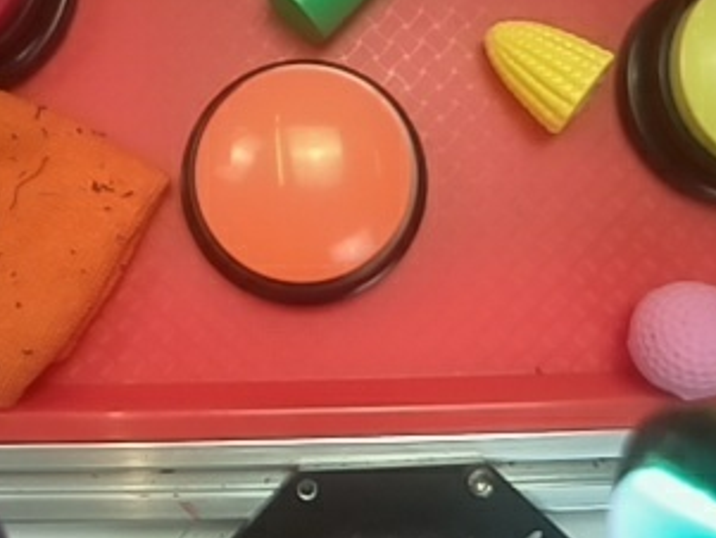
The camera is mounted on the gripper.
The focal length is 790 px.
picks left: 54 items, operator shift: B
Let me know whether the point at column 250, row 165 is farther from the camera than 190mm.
Yes.
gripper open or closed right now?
I can't tell, since only a blurry dark tip at the lower right might be part of the gripper.
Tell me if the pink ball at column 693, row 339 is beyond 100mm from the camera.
Yes.
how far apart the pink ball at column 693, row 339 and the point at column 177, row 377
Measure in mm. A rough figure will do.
181mm.
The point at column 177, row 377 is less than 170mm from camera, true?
No.
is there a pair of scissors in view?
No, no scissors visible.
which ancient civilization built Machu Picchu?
The Inca
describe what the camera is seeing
A red textured surface with round domed buttons, an orange cloth, a yellow toy corn piece, a pink dimpled ball and part of a green object, with a metal rail along the bottom.
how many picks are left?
There are 54 items left to pick.
